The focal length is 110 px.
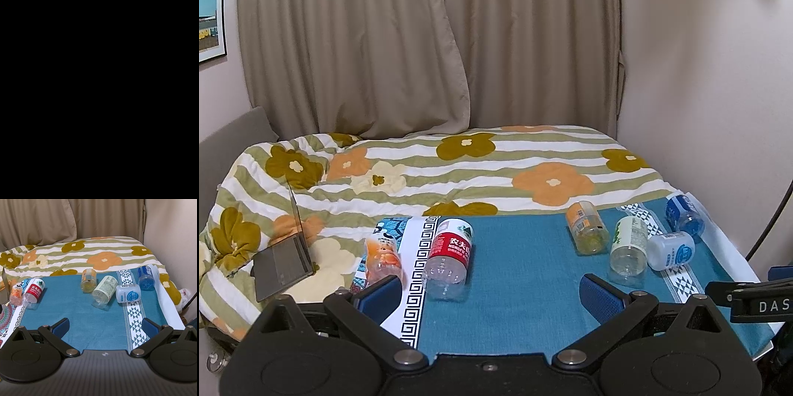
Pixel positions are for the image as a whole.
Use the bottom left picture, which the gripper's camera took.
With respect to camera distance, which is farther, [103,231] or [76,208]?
[103,231]

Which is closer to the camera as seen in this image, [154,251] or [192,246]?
[192,246]

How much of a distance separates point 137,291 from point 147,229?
122.4cm

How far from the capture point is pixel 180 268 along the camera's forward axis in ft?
2.383

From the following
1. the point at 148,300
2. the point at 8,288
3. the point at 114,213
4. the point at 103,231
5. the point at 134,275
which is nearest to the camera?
the point at 148,300

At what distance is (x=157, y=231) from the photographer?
936 millimetres

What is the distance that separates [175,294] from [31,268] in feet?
3.885

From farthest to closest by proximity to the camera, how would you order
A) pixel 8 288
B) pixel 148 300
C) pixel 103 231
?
pixel 103 231, pixel 8 288, pixel 148 300

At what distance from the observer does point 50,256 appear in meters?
1.053

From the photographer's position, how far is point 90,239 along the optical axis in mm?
1201

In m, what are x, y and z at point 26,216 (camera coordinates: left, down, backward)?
(0.989, -1.051, -0.986)

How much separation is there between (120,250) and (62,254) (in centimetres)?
57.3

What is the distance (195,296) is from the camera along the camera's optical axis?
443 mm

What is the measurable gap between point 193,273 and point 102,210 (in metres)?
1.212

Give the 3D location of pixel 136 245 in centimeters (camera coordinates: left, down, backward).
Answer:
(-40.8, -55.4, -106.7)

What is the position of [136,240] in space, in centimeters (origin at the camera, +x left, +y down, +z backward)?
(-45.6, -68.3, -118.6)

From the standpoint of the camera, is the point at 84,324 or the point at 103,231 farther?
the point at 103,231

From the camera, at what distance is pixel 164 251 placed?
0.900 m

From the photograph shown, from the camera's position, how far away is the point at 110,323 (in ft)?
1.111

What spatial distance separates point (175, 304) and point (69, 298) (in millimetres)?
558

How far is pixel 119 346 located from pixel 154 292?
0.809ft

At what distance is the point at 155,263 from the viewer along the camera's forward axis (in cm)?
76.1

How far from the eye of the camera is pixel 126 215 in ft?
3.757
